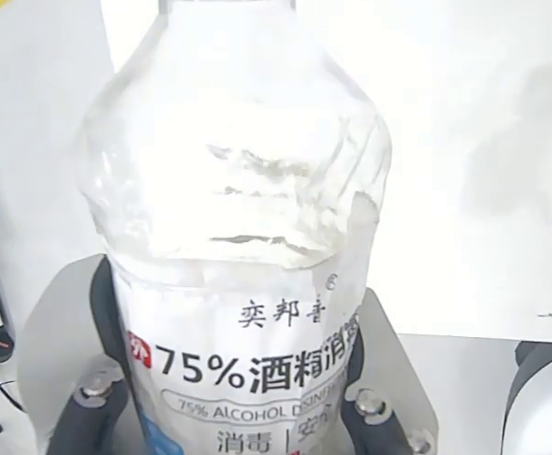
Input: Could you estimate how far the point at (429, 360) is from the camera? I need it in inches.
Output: Estimated at 37.0 in.
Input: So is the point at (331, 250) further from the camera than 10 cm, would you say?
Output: No
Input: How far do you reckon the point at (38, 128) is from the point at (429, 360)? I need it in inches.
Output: Roughly 54.7 in in a straight line.
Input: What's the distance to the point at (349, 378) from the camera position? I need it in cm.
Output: Maybe 10.1 cm.
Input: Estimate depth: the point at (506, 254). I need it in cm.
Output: About 29.6 cm from the camera.
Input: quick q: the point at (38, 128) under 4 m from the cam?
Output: Yes
